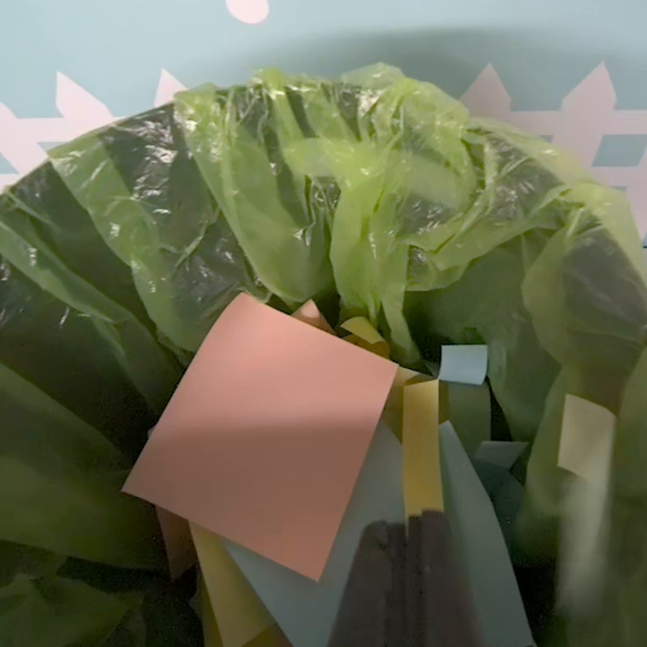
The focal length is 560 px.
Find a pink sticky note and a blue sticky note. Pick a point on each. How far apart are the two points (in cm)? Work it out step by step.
Pink sticky note: pixel (257, 447), depth ≈ 20.9 cm
Blue sticky note: pixel (462, 371), depth ≈ 22.6 cm
Offset in the image plane ≈ 8.2 cm
Depth offset = 22.6 − 20.9 = 1.7 cm
Distance = √(offset in the image plane² + depth offset²) = √(8.2² + 1.7²) = 8.4 cm
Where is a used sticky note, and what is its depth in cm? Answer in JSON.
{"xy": [240, 611], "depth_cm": 20.4}
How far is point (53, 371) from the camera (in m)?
0.20
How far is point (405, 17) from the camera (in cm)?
28.0
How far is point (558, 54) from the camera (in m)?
0.29
